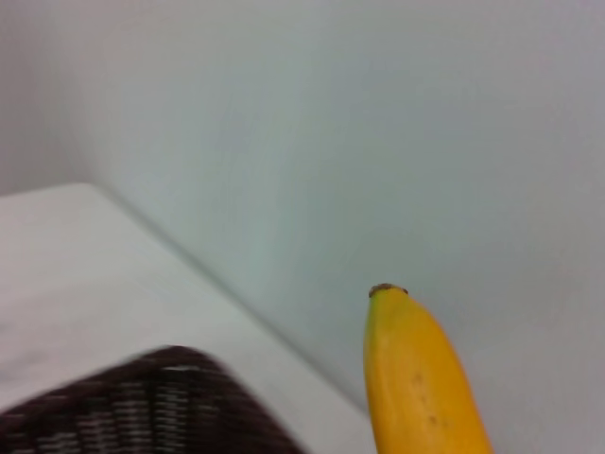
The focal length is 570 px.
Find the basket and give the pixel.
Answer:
(142,406)

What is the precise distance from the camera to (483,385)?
1.499 ft

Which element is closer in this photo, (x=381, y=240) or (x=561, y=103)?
(x=561, y=103)

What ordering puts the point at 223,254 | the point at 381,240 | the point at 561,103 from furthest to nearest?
the point at 223,254 → the point at 381,240 → the point at 561,103

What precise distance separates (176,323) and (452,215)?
0.337 meters

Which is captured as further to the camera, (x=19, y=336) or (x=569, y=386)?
(x=19, y=336)

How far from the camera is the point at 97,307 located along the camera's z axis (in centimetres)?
62.7

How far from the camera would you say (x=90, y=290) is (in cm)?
65.1

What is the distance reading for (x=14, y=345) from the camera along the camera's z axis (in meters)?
0.559

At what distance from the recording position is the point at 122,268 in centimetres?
69.7

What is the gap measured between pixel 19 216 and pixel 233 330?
0.355 m

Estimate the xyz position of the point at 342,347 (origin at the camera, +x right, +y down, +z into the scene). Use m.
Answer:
(0.033, 0.118, 0.568)

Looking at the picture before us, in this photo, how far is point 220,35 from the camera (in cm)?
56.0

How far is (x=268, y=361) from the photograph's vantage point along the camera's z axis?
0.595 meters

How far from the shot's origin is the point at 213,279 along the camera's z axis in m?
0.704

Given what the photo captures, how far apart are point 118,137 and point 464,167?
1.695ft

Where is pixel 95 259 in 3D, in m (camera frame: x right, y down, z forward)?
(-0.262, 0.038, 0.705)

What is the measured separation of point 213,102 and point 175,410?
310mm
